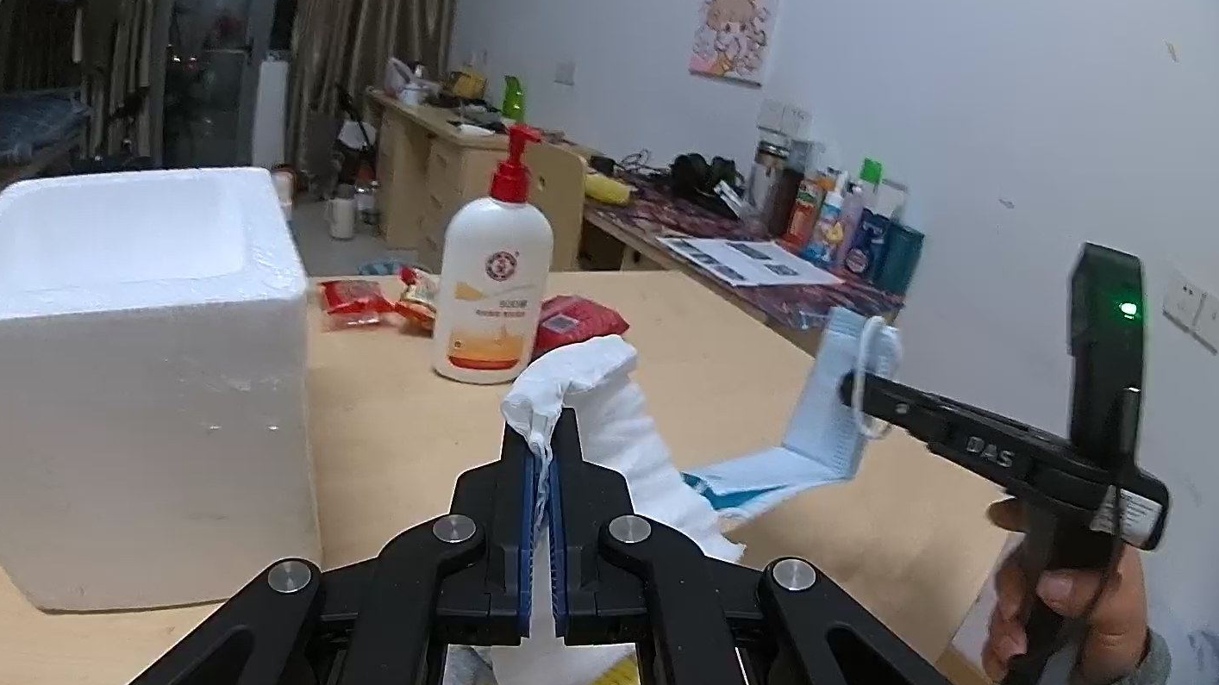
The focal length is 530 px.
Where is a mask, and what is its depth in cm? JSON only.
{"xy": [836, 402], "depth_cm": 23.3}
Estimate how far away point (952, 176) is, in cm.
86.7
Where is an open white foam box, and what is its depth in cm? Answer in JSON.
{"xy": [103, 376], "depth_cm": 12.6}
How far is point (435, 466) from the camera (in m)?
0.32
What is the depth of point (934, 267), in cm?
92.5
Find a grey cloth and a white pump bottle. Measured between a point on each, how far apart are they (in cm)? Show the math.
Grey cloth: at (459, 678), depth ≈ 17.0 cm
White pump bottle: at (491, 299), depth ≈ 38.3 cm
Offset across the image ≈ 14.9 cm
Depth offset = 38.3 - 17.0 = 21.3 cm
Total distance = √(offset across the image² + depth offset²) = √(14.9² + 21.3²) = 26.0 cm
